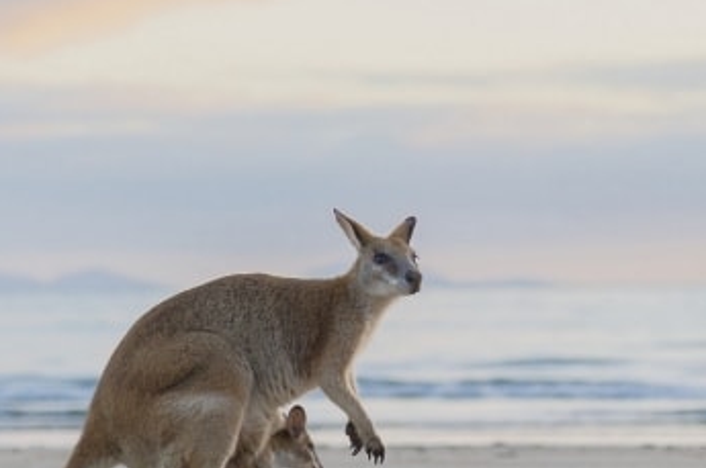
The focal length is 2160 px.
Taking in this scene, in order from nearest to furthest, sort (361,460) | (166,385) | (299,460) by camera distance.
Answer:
(166,385) → (299,460) → (361,460)

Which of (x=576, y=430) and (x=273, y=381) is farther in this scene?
(x=576, y=430)

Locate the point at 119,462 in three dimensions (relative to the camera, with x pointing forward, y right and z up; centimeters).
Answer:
(950, -101, -100)

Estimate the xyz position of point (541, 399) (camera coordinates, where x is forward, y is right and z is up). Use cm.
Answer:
(3069, 268, -236)

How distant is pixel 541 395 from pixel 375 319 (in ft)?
70.5

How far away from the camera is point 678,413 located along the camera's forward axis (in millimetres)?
26782

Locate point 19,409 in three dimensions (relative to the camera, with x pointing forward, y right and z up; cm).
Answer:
(2837, -431, -228)

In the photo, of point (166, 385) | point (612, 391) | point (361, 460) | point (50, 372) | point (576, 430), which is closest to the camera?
point (166, 385)

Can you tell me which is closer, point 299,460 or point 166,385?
point 166,385

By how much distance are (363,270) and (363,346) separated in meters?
0.36

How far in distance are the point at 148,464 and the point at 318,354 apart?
952 mm

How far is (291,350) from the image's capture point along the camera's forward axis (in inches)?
383

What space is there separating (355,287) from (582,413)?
17670mm

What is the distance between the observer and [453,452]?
748 inches

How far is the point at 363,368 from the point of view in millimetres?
38733

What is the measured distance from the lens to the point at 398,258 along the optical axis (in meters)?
10.3

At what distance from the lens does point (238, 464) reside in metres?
10.1

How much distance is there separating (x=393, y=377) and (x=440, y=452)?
1625cm

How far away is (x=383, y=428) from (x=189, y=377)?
15.0 m

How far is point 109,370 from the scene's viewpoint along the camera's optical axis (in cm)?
949

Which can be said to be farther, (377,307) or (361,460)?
(361,460)

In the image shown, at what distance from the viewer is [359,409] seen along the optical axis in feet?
32.4

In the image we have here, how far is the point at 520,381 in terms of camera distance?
3429cm
